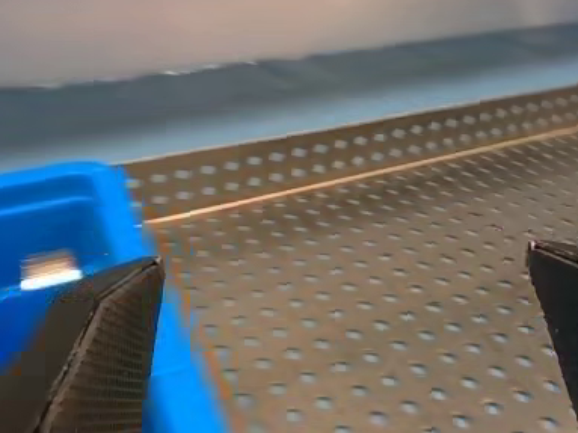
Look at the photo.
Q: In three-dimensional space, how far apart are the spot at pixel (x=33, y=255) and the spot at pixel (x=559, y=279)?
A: I'd say 0.250 metres.
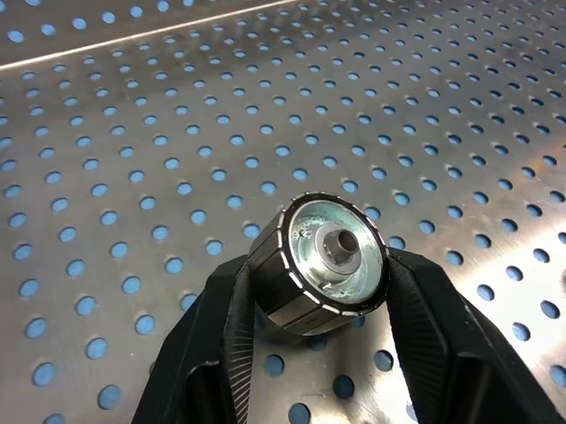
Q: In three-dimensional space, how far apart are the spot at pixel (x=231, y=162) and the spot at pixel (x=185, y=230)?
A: I'd say 0.039 metres.
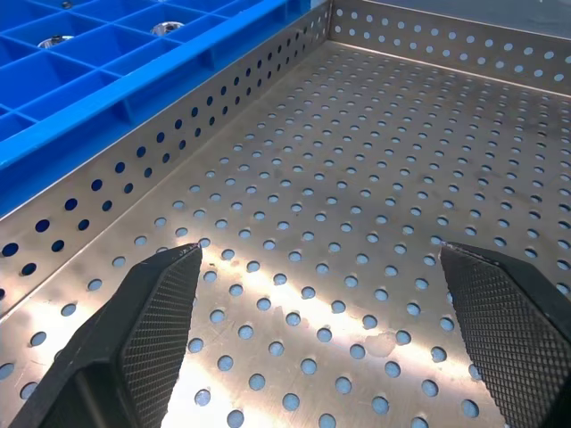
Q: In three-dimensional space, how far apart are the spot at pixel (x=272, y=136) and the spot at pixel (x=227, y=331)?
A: I'd say 0.153 metres.
